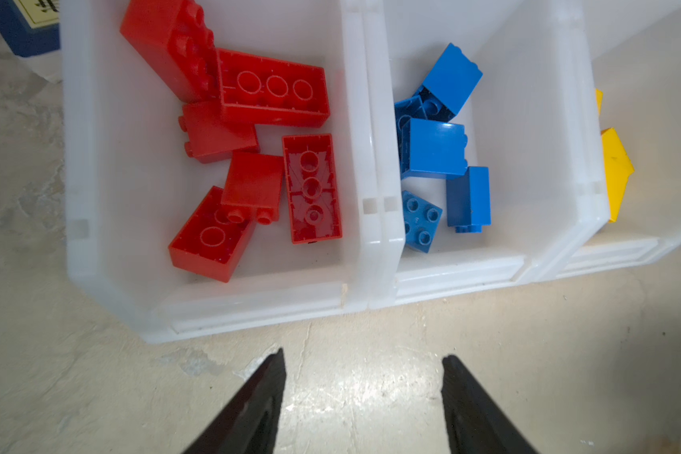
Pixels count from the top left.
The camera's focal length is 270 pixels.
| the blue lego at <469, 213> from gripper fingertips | 12.9 cm |
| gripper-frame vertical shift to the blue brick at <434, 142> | up 5.1 cm |
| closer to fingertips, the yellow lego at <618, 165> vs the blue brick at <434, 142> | the blue brick |
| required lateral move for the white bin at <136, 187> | left |
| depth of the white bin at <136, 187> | 12.4 cm |
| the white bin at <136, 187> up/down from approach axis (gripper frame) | up 4.4 cm |
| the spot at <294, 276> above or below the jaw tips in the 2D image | above |
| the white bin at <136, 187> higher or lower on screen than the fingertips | higher |
